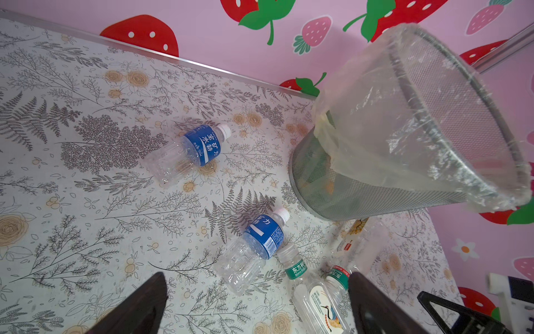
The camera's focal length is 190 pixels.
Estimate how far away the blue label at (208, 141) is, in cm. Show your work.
Physical size ≈ 4.3 cm
Edges: (195, 149), (216, 137)
Size in pixels = √((216 - 195)² + (149 - 137)²) = 24 px
Distance from the camera = focal length · physical size / size in pixels = 190 · 4.3 / 24 = 34.0 cm
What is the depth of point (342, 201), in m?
0.35
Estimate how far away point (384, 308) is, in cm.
6.9
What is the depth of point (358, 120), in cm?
23.1
